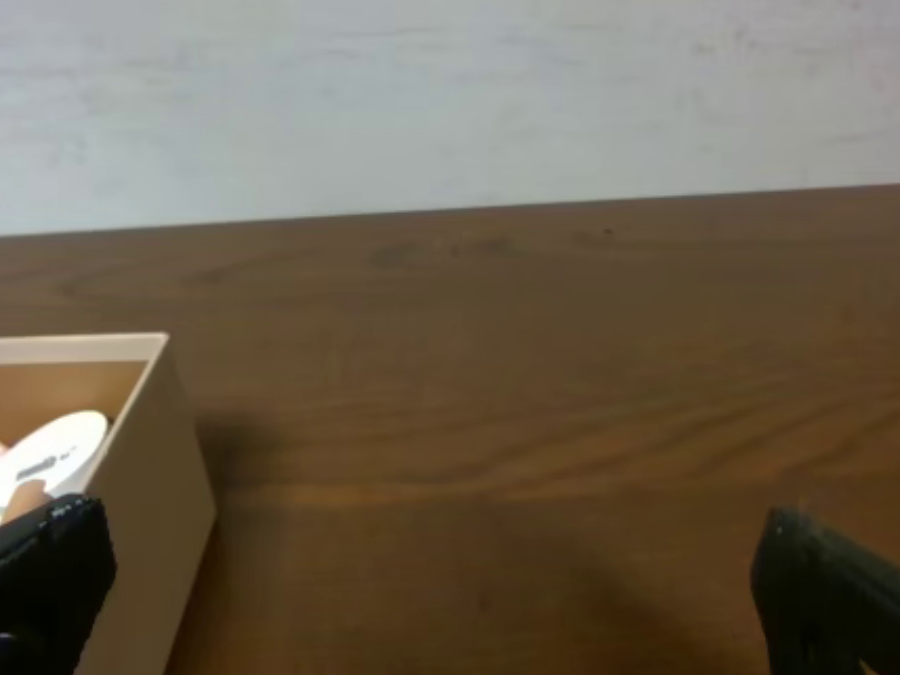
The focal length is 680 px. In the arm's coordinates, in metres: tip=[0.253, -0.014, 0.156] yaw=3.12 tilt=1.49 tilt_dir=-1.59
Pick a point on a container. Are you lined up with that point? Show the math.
Container: at (139, 520)
Going straight down, the gripper lands: below the image
Gap right in the image ≈ -0.106 m
Gap up in the image ≈ 0.102 m
Image right, in the arm's axes = (cos(yaw), sin(yaw)) = (cos(3.12), sin(3.12)) = (-1.000, 0.022)
Image up, in the arm's axes = (-sin(yaw), cos(yaw)) = (-0.022, -1.000)
Move = gap right × image right + gap up × image up = -0.106 × (-1.000, 0.022) + 0.102 × (-0.022, -1.000) = (0.104, -0.104) m
Goal = tip + move = (0.253, -0.014) + (0.104, -0.104) = (0.357, -0.118) m
Length of the move = √(0.104² + (-0.104)²) = 0.147 m
Lined up (within 0.02 m)? 0.147 ≥ 0.02, so no
